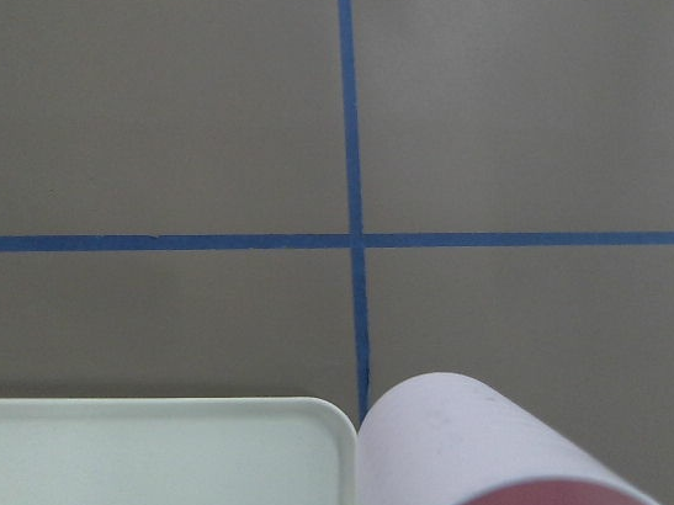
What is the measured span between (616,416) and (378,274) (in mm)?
200

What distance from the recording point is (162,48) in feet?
1.272

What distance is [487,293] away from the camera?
40.9 cm

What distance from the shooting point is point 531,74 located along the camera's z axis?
0.453m

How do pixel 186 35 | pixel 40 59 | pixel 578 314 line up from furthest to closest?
1. pixel 578 314
2. pixel 186 35
3. pixel 40 59

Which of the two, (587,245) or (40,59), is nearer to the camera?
(40,59)

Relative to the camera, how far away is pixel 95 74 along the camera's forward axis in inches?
14.73

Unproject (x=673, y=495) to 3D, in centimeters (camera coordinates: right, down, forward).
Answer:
(23.8, 17.3, 41.3)

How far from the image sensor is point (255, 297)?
1.216 feet

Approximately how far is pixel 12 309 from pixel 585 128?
42.7cm

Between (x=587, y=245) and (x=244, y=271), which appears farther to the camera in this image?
(x=587, y=245)

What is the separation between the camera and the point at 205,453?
343mm

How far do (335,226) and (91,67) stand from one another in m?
0.194

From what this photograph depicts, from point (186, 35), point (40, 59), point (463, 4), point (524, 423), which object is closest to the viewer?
point (524, 423)

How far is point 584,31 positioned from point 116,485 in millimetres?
481

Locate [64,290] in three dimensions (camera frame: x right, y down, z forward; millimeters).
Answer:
(-165, 23, 345)

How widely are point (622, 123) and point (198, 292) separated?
35.8 cm

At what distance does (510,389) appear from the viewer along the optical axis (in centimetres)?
39.9

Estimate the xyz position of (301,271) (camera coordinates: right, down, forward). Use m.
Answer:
(-0.024, 0.013, 0.381)

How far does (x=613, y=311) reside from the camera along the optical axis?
0.429m

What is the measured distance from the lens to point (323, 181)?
0.397 m

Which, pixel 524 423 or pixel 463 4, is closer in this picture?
pixel 524 423

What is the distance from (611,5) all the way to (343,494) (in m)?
0.445
